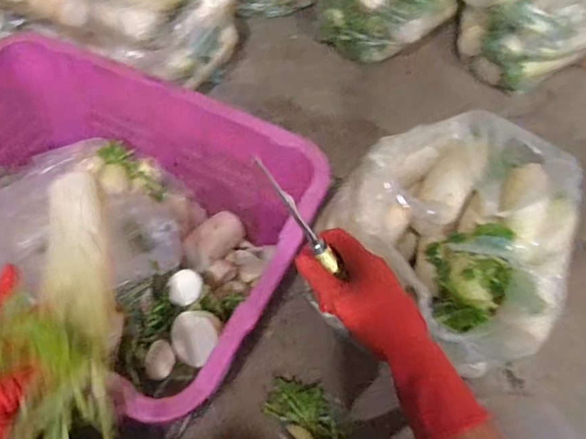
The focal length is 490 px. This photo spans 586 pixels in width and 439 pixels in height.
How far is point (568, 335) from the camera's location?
0.98m

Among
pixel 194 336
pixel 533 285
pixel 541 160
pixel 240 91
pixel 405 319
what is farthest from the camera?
pixel 240 91

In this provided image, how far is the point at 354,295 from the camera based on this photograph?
0.45 m

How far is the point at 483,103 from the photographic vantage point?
1393 mm

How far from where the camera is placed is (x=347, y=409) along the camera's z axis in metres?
0.94

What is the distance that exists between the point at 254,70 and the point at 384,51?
356 mm

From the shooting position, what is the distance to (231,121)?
812mm

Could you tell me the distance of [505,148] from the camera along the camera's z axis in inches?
33.62

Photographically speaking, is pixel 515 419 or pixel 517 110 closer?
pixel 515 419

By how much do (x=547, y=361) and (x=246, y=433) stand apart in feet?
1.86

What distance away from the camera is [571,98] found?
1.44 metres

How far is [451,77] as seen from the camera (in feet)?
4.57

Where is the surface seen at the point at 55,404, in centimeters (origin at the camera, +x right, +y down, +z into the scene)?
(-20.0, 15.5, 39.8)

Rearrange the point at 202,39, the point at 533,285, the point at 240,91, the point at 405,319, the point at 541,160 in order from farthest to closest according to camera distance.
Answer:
the point at 240,91 → the point at 202,39 → the point at 541,160 → the point at 533,285 → the point at 405,319

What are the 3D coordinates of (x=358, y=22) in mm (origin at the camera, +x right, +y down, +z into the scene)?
(168, -518, 1276)

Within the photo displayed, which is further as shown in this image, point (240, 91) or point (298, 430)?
point (240, 91)

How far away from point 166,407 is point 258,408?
15.03 inches

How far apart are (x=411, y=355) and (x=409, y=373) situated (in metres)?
0.01

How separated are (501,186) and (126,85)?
27.04 inches

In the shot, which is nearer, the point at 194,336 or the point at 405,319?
the point at 405,319

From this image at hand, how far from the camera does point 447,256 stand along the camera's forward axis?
0.88 meters

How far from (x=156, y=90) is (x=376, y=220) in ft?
1.45

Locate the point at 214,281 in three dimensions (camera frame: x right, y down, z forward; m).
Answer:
(-0.139, 0.107, 0.844)
